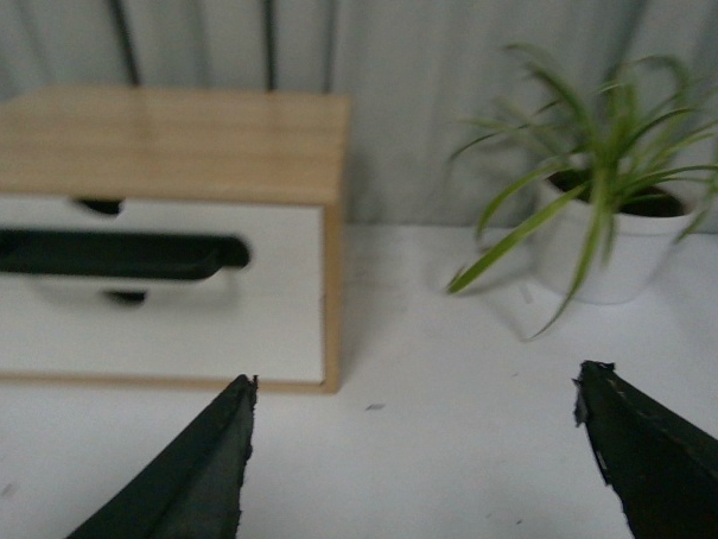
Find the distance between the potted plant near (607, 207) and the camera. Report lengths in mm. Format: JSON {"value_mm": 488}
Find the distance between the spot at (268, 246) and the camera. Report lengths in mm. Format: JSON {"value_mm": 353}
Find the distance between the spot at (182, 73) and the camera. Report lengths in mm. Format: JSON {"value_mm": 593}
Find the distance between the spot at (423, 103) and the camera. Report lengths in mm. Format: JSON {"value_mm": 612}
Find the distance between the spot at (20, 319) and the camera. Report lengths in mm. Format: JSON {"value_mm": 402}
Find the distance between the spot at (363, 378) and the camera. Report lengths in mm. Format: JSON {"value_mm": 474}
